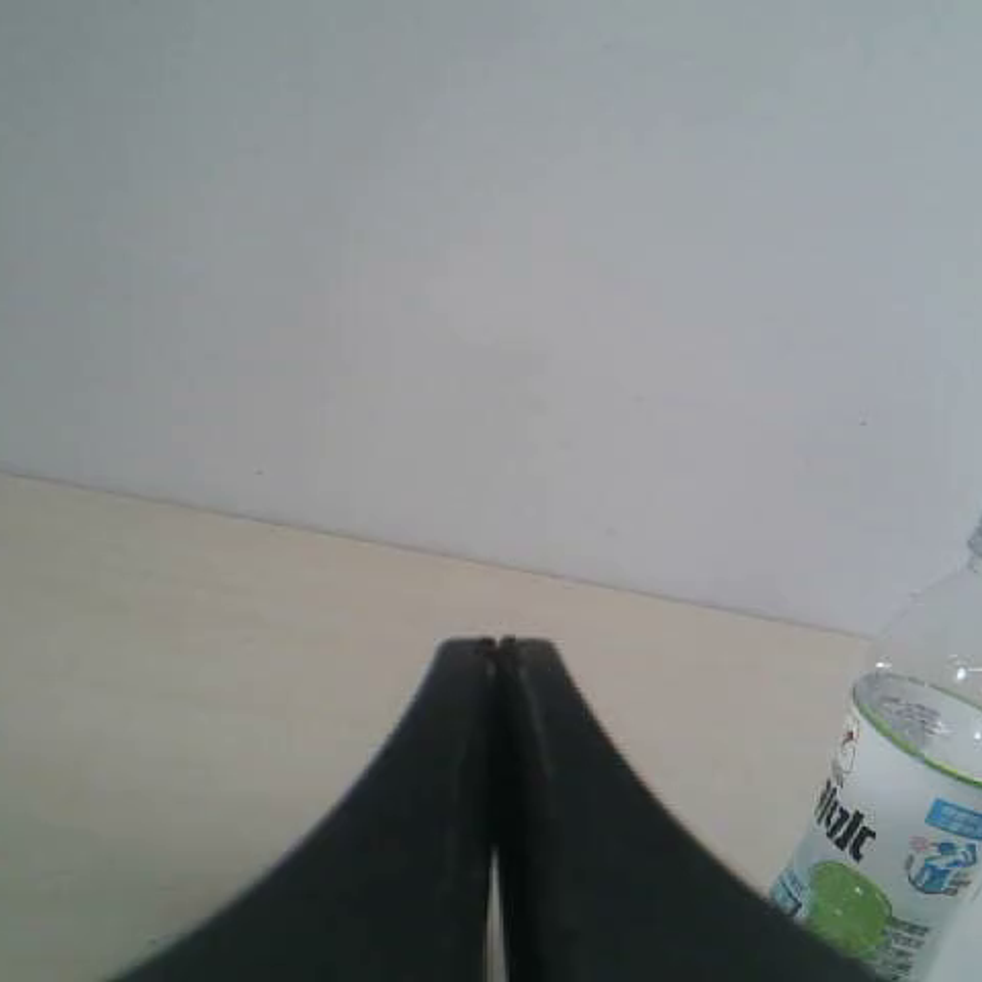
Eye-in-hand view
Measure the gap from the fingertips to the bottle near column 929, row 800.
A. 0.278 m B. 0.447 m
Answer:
A. 0.278 m
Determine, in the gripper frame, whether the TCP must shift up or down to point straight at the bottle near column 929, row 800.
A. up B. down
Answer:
B. down
